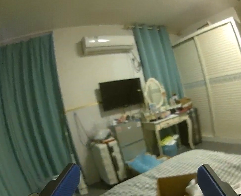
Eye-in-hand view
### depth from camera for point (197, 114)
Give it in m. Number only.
2.49

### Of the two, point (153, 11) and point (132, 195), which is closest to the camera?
point (132, 195)

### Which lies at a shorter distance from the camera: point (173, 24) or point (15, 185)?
point (15, 185)

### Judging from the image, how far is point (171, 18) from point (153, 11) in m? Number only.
0.53

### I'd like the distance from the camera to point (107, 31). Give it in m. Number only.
2.53

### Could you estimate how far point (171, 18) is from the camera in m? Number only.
2.63

